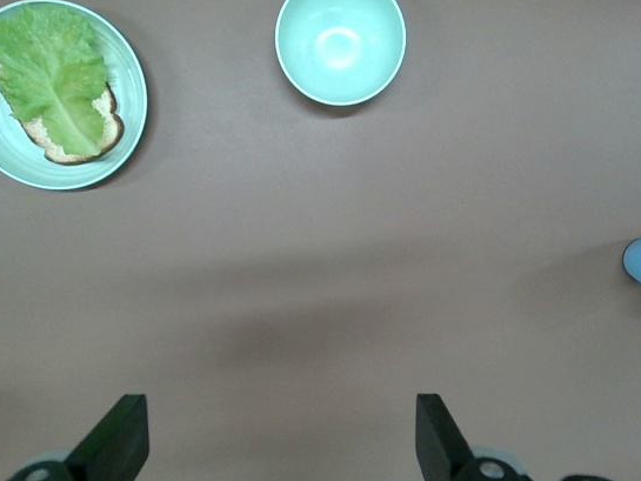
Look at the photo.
- the spot at pixel (55, 152) range from camera: 48.7 centimetres
- direct distance the spot at pixel (284, 428)–the spot at pixel (453, 328): 25.0 centimetres
- the spot at pixel (15, 133) range from camera: 49.5 centimetres
- 3D dist the spot at pixel (419, 64) to the spot at pixel (55, 152): 41.9 centimetres
- est. distance the spot at pixel (400, 135) to the spot at pixel (15, 133): 43.5 centimetres
- the spot at pixel (284, 428) range from camera: 58.4 centimetres
- depth at the spot at pixel (157, 368): 56.0 centimetres
- the spot at pixel (419, 64) depth: 52.6 centimetres
